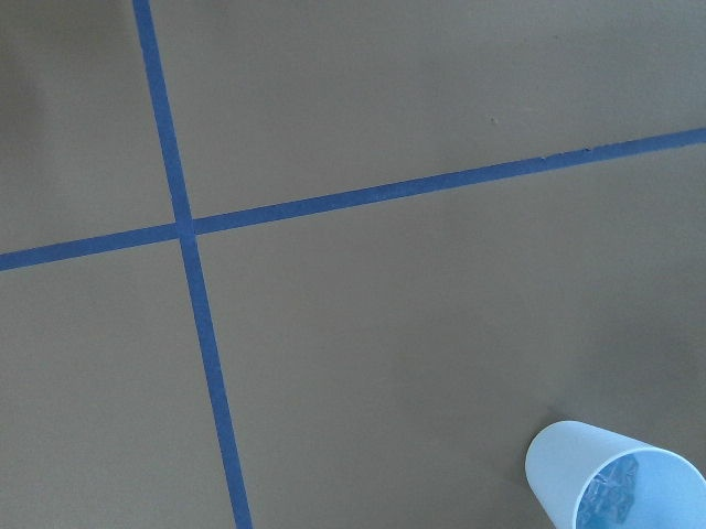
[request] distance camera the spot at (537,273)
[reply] 335 mm.
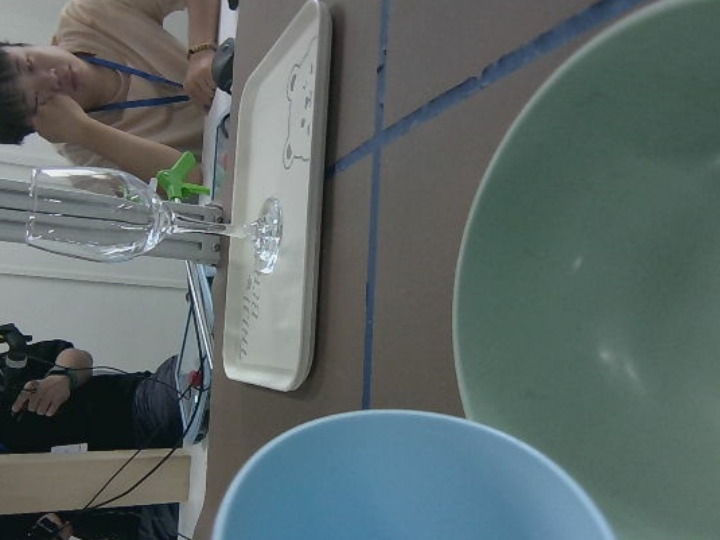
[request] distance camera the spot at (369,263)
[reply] 389 mm.
